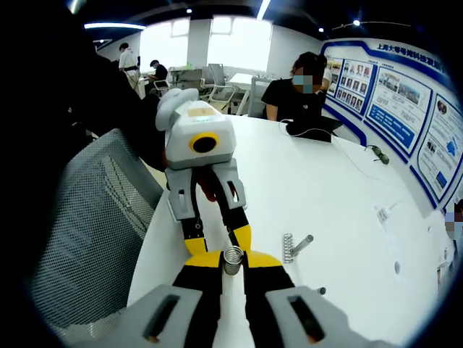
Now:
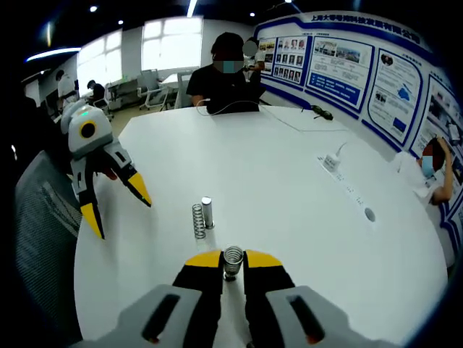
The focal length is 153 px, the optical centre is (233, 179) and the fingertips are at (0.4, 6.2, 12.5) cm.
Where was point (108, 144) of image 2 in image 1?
[221, 165]
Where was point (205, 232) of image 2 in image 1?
[291, 257]
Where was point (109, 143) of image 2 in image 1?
[223, 164]
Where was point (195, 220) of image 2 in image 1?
[284, 245]
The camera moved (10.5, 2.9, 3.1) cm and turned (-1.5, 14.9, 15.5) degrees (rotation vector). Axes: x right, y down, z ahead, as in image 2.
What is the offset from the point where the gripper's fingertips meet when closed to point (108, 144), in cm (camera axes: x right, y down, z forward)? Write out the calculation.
Match in image 1: (221, 165)
Lens distortion: too large to triangulate
Estimated depth: about 17.5 cm
Right of the camera: about -19.5 cm
Down from the camera: about -5.4 cm
From the fingertips = (right, down, depth) - fingertips = (-19.5, -5.4, 17.5) - (0.4, 6.2, 12.5) = (-19.9, -11.6, 5.0) cm
Between the fingers? no
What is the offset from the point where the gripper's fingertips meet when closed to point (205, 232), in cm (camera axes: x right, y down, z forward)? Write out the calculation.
Match in image 1: (291, 257)
Lens distortion: too large to triangulate
Estimated depth: about 20.5 cm
Right of the camera: about -4.0 cm
Down from the camera: about 7.4 cm
From the fingertips = (right, down, depth) - fingertips = (-4.0, 7.4, 20.5) - (0.4, 6.2, 12.5) = (-4.4, 1.2, 8.0) cm
Between the fingers? no
